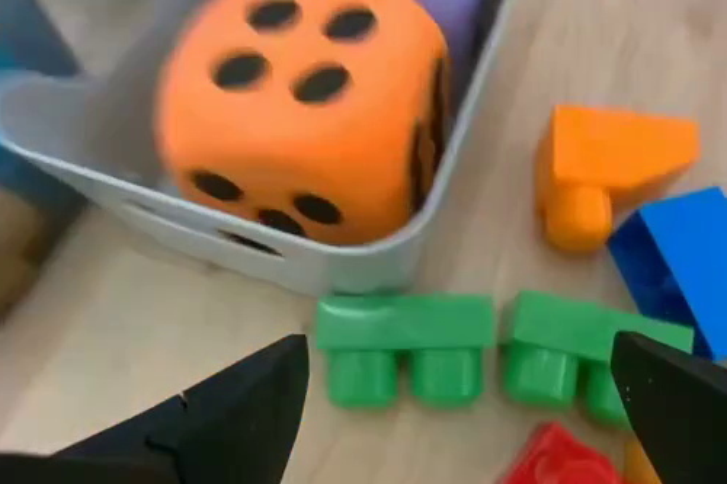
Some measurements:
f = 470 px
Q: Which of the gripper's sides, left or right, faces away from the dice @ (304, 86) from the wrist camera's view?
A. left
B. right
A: B
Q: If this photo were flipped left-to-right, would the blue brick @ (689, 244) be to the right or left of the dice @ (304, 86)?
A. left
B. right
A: A
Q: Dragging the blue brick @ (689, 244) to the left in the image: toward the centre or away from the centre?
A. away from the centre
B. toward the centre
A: B
